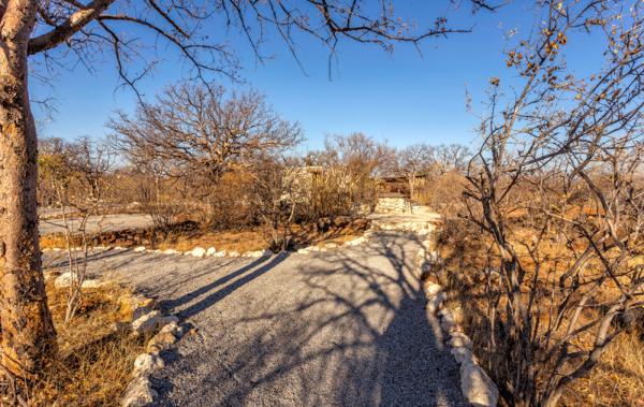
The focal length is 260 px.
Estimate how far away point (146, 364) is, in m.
2.13
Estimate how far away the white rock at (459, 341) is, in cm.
264.8
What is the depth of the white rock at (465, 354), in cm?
242.6
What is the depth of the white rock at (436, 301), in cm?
355.3
